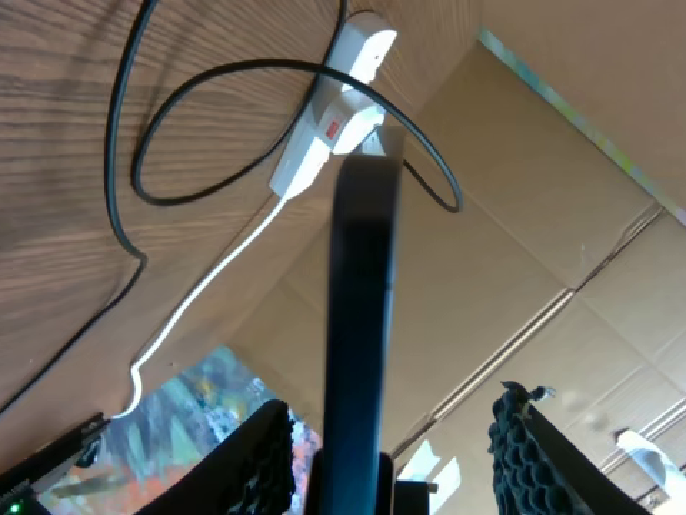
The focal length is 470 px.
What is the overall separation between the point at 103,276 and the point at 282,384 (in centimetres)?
72.3

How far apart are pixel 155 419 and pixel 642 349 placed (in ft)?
3.513

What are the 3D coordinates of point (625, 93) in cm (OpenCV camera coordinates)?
(35.6, -20.6, 55.5)

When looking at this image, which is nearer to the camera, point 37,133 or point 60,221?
point 37,133

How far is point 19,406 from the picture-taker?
1.388ft

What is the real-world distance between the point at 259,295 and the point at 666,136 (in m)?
0.730

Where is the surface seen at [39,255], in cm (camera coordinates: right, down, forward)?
(-17.9, -0.1, 28.8)

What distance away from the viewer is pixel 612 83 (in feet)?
1.822

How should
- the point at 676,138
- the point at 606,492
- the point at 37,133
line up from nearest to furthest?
the point at 606,492 → the point at 37,133 → the point at 676,138

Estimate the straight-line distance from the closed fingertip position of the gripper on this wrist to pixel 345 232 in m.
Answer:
0.051

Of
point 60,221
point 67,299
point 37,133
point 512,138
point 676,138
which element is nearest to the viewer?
point 37,133

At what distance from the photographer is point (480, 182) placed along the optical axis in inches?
33.71

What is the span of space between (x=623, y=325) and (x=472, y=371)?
0.973 ft

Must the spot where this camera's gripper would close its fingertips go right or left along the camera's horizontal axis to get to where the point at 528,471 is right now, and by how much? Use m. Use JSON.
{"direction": "right", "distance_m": 0.022}

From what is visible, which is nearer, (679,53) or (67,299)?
(67,299)

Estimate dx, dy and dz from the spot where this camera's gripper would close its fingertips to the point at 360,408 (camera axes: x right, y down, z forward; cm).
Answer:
(-0.4, -1.1, -2.6)

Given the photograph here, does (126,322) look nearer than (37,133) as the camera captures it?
No

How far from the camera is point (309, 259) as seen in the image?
0.964m

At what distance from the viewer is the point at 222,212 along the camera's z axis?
0.463 m

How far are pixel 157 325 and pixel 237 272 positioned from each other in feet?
0.477

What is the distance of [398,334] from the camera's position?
94.5 centimetres

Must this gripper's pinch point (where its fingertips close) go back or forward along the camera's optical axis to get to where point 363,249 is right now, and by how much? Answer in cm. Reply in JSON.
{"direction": "back", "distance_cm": 3.4}

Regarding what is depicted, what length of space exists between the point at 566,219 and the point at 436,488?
621mm

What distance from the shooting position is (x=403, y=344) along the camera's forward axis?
0.945 metres

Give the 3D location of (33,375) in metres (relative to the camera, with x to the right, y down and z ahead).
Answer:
(-0.254, 0.097, 0.401)

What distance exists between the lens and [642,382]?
32.60 inches

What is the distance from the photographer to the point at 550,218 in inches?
32.66
